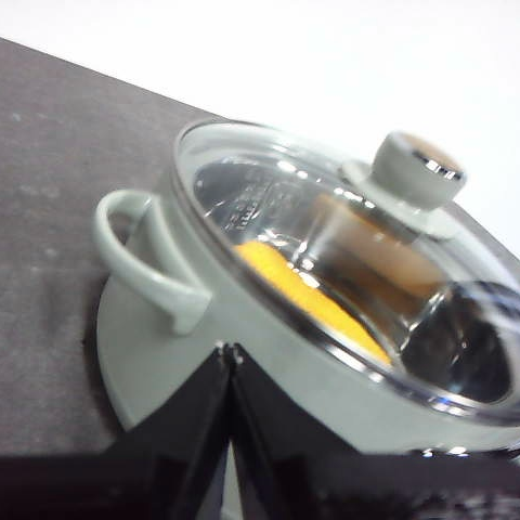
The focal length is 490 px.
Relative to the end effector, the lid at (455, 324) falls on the right.
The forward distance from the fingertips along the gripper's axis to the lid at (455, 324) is 0.187 m.
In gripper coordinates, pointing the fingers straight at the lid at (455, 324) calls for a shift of 0.149 m right and 0.083 m down.
